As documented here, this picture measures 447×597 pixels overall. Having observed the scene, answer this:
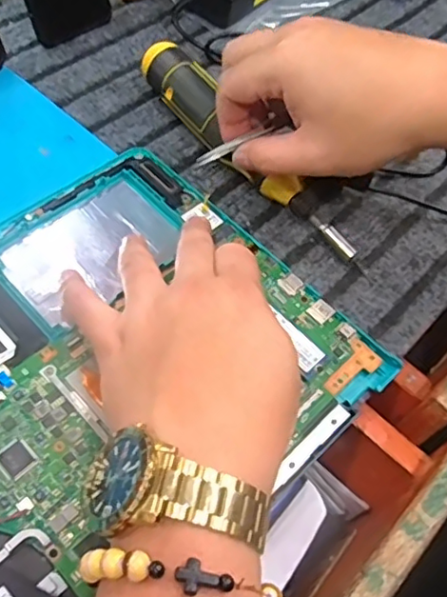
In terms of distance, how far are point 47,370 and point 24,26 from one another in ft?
1.069

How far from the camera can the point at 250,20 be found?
53.3 cm

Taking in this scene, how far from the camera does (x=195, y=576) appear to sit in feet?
0.673

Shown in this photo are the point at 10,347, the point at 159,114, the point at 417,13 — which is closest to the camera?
the point at 10,347

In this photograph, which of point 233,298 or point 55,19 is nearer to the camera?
point 233,298

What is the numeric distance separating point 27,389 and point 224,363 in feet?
0.390

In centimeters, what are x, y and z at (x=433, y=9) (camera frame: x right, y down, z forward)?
(20.5, -28.5, 60.6)

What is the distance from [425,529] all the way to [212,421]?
154 mm

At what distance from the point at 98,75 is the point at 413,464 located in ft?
1.192

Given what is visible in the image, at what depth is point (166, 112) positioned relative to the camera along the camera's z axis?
0.456 m

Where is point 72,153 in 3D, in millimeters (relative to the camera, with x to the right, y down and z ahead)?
(-107, -102, 410)

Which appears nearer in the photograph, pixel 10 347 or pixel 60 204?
pixel 10 347

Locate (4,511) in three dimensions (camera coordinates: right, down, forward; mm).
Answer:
(-104, 102, 274)

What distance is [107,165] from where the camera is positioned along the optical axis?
1.334 feet

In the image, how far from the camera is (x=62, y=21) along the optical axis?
471mm

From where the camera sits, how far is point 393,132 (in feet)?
1.072

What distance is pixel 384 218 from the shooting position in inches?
17.25

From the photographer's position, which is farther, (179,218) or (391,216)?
(391,216)

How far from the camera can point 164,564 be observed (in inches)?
8.18

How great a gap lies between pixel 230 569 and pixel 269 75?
10.00 inches

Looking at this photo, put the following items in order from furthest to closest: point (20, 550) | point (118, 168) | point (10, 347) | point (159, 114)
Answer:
point (159, 114) → point (118, 168) → point (10, 347) → point (20, 550)

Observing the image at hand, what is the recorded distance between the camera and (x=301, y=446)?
321 mm

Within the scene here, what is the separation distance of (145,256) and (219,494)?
146mm
